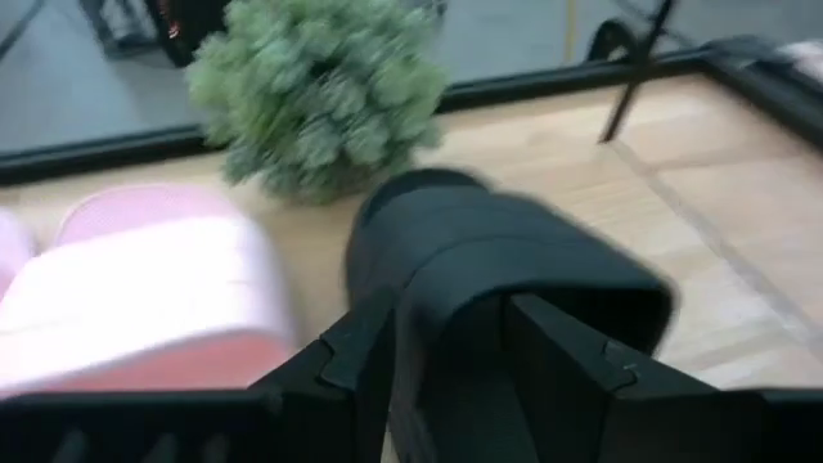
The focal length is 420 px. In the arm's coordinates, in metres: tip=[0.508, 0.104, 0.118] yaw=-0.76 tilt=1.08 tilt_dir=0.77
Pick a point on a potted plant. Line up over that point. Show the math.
Potted plant: at (318, 81)
Where the gripper would land: (421, 435)
Error right in the picture ~ -0.058 m
Error up in the picture ~ 0.138 m
Picture right, in the arm's axes = (cos(yaw), sin(yaw)) = (cos(-0.76), sin(-0.76)) = (0.725, -0.689)
Picture up, in the arm's axes = (-sin(yaw), cos(yaw)) = (0.689, 0.725)
Move = error right * picture right + error up * picture up = -0.058 * (0.725, -0.689) + 0.138 * (0.689, 0.725) = (0.053, 0.140) m
Goal = tip + move = (0.508, 0.104) + (0.053, 0.140) = (0.561, 0.244) m
Distance to move = sqrt(0.053**2 + 0.140**2) = 0.150 m
Lined up before the move (within 0.02 m)? 0.150 >= 0.02, so no
